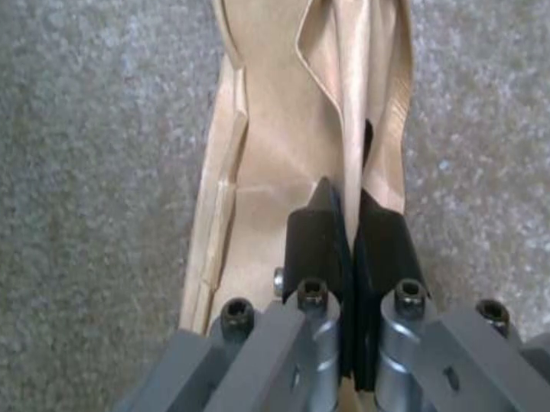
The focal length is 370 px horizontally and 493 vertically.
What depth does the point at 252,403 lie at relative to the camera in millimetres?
67

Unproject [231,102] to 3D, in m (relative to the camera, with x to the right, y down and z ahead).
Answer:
(-0.017, -0.031, 0.150)

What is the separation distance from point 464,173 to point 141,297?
0.137 metres

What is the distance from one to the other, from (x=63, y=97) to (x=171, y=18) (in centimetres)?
4.8

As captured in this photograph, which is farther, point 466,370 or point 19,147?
point 19,147

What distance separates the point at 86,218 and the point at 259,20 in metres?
0.089

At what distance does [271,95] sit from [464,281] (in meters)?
0.098

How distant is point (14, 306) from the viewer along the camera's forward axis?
148 mm

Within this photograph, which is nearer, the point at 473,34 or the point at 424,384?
the point at 424,384

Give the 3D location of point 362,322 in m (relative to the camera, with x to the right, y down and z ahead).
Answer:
(0.024, 0.024, 0.101)

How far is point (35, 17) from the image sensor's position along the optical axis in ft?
0.511

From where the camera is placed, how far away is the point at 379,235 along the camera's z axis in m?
0.112

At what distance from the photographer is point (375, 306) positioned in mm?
97

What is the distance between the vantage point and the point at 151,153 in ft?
0.501

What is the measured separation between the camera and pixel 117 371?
0.147 m

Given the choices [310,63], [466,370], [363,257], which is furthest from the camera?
[310,63]

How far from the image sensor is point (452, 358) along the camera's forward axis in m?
0.075

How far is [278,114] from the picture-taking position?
0.480 feet

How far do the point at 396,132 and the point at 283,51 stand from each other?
0.050 meters

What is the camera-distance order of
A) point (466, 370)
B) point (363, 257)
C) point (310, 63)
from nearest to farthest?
1. point (466, 370)
2. point (363, 257)
3. point (310, 63)

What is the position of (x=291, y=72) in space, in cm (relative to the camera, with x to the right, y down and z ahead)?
(0.7, -3.9, 14.5)

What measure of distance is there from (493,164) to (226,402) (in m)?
0.140

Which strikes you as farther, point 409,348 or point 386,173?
point 386,173
